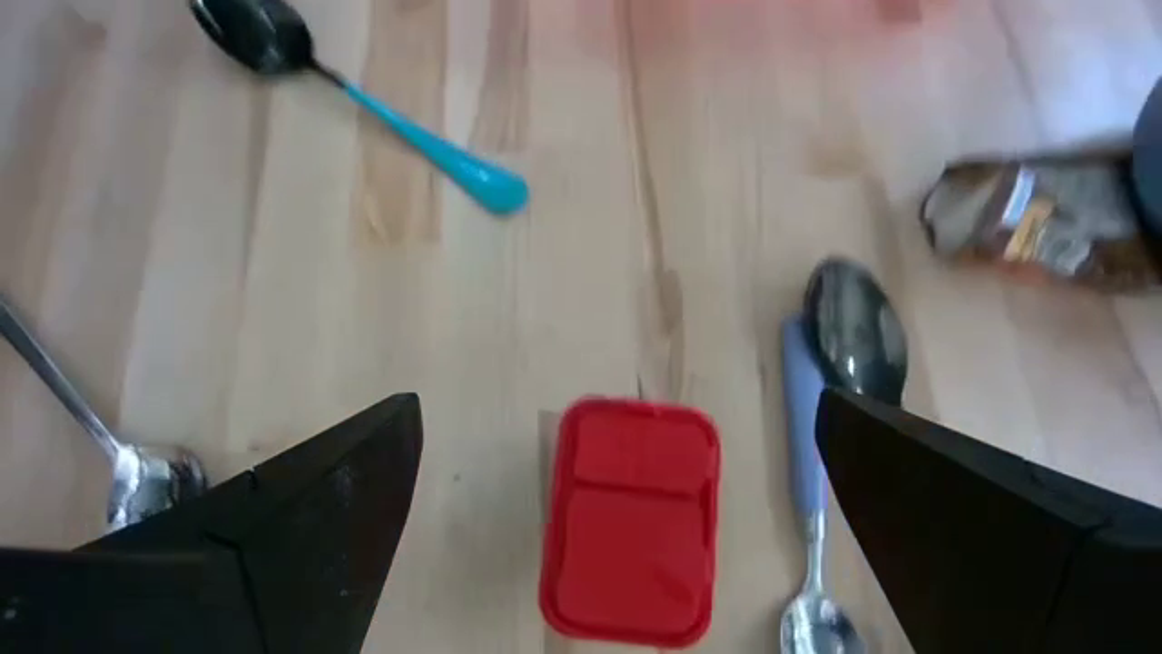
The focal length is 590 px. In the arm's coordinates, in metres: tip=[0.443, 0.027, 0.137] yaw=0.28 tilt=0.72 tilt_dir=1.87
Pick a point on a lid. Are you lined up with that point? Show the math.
Lid: pixel (627, 573)
Where the gripper would land if lowered straight down: (621, 463)
Error right in the image ≈ 0.001 m
Error up in the image ≈ -0.028 m
Image right, in the arm's axes = (cos(yaw), sin(yaw)) = (cos(0.28), sin(0.28)) = (0.961, 0.276)
Image up, in the arm's axes = (-sin(yaw), cos(yaw)) = (-0.276, 0.961)
Move = error right × image right + error up × image up = 0.001 × (0.961, 0.276) + (-0.028) × (-0.276, 0.961) = (0.009, -0.027) m
New position = tip + move = (0.443, 0.027) + (0.009, -0.027) = (0.452, 0.000) m
Distance to move = √(0.009² + (-0.027)²) = 0.028 m
Lined up (within 0.02 m)? 0.028 ≥ 0.02, so no
